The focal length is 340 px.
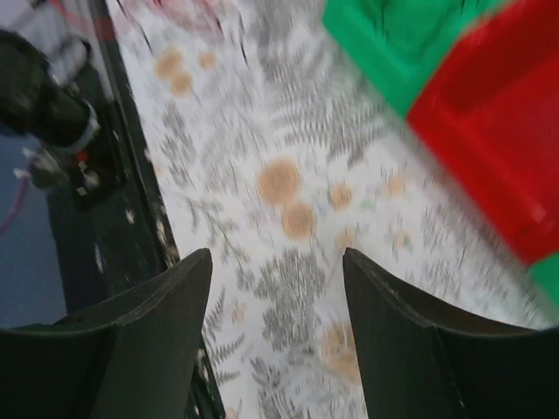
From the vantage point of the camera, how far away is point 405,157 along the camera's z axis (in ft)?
0.858

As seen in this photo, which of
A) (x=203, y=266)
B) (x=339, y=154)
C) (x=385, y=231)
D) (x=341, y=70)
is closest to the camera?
(x=203, y=266)

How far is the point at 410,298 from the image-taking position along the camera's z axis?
0.295ft

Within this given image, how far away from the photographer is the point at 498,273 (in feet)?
0.719

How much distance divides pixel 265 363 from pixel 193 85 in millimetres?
285

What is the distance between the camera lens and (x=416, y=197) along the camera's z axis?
0.251 m

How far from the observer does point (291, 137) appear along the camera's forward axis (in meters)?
0.305

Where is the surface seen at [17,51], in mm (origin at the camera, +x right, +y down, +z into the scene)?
(-237, -147, 308)

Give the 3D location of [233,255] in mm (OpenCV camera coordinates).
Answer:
(-40, 36, 295)

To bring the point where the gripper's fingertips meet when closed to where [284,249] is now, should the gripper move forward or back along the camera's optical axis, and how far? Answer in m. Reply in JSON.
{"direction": "forward", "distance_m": 0.130}

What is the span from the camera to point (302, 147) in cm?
29.8

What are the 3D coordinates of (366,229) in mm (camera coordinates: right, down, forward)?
(65, 12, 259)

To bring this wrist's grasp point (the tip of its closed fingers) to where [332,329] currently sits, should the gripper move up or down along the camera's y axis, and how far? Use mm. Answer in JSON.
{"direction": "down", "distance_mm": 65}

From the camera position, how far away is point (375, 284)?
10.2cm

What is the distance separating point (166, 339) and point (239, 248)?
0.201 metres

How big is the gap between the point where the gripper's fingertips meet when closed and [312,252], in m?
0.124

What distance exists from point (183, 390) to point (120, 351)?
5.3 centimetres

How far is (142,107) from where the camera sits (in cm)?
38.9

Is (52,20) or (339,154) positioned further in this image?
(52,20)

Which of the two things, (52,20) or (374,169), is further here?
(52,20)

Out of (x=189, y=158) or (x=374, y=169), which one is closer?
(x=374, y=169)

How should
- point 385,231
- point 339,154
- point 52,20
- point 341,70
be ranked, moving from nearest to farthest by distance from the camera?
point 385,231 < point 339,154 < point 341,70 < point 52,20

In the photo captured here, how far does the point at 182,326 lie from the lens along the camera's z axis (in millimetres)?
107

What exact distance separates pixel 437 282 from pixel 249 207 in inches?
6.28

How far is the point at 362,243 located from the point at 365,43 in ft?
0.489

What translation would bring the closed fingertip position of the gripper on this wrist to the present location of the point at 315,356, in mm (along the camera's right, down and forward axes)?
(27, 85, 99)

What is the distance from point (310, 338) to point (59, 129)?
33.6 cm
